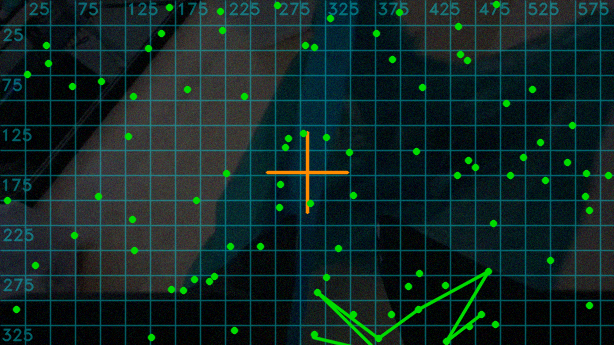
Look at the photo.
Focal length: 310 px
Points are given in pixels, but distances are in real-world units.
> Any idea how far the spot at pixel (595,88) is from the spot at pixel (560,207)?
7.3 cm
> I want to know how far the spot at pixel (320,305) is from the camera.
19.2 cm
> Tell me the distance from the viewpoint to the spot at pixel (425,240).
8.3 cm
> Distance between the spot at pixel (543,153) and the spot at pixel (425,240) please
14.1 cm
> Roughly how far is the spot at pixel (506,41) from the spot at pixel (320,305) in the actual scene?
23.2 cm
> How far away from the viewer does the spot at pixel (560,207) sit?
16.1 cm
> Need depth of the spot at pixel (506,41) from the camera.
23.0 cm
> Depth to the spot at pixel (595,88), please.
17.3 cm
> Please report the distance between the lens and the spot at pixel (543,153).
17.5 cm
